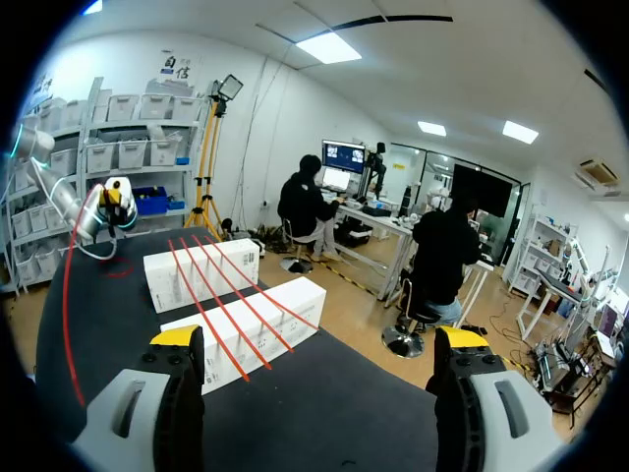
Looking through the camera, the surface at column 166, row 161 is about 52.8 inches away.
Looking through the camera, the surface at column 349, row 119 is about 149.7 inches away.
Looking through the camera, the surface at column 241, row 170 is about 99.9 inches away.
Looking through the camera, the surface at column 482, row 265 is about 46.8 inches away.
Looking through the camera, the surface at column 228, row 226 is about 80.3 inches away.
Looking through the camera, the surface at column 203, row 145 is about 59.4 inches away.
